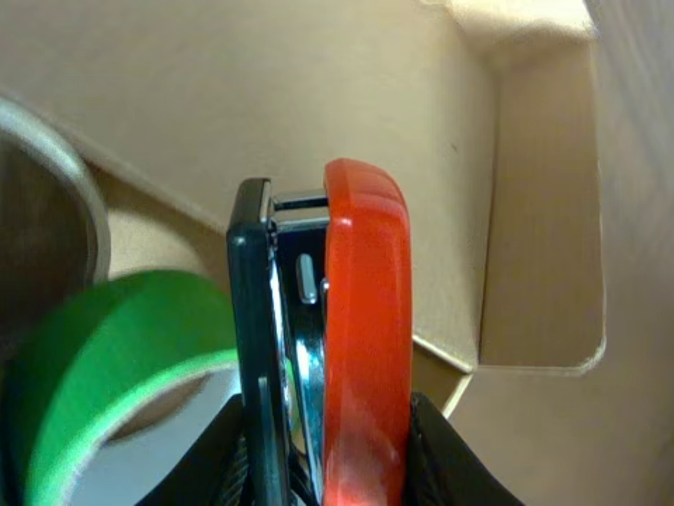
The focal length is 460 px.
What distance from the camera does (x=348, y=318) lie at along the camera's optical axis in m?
0.067

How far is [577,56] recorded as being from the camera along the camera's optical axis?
177 mm

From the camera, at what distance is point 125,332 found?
0.128 m

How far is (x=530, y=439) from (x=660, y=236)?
0.686ft

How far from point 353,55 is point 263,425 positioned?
103 mm

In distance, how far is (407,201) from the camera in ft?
0.443

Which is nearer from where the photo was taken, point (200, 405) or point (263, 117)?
point (263, 117)

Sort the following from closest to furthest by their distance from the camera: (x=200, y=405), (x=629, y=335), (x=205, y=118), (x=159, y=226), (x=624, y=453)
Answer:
(x=205, y=118), (x=159, y=226), (x=200, y=405), (x=629, y=335), (x=624, y=453)

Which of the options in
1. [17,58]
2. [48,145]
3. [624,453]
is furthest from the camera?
[624,453]

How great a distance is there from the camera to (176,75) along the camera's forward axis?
9.0 cm

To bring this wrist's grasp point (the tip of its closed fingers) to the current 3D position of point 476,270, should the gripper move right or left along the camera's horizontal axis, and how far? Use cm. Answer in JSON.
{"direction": "right", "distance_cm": 4.9}

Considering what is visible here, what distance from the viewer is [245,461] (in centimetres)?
8.0

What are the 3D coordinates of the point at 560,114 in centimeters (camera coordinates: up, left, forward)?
(5.2, -8.4, 17.1)

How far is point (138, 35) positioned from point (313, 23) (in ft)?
0.167

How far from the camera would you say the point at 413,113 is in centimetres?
14.6

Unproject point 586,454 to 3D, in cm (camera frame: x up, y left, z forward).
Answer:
(-19.4, -24.0, 43.6)

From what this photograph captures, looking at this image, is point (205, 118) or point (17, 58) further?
point (205, 118)

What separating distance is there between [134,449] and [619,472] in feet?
1.693

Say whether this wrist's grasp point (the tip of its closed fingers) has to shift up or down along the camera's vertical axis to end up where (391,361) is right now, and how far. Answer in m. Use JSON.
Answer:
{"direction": "up", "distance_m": 0.017}

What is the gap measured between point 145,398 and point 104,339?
21 millimetres

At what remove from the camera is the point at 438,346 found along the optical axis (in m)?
0.135

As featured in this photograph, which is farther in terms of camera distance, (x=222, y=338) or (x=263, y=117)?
(x=222, y=338)

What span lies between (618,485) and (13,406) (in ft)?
1.914

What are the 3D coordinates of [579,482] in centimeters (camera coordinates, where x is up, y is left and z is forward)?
(-22.5, -23.7, 44.3)

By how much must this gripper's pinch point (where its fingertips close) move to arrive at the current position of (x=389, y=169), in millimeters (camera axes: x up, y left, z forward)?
(58, -17, 37)

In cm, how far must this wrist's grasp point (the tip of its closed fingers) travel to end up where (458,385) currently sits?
6.4

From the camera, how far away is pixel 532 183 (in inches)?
6.47
